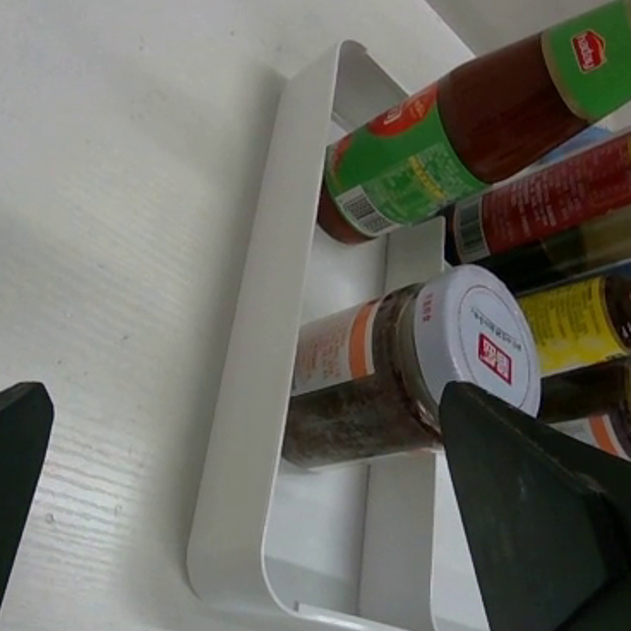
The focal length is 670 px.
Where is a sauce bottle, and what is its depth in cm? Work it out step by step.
Position in the image: (518, 100)
Endpoints: (510, 46), (558, 143)
Size in pixels = √((558 - 510)² + (143 - 46)²) = 108 px
Physical size ≈ 4.3 cm
Depth = focal length × physical size / size in pixels = 670 × 4.3 / 108 = 26.7 cm
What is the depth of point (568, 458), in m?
0.095
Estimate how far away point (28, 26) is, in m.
0.255
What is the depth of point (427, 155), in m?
0.287
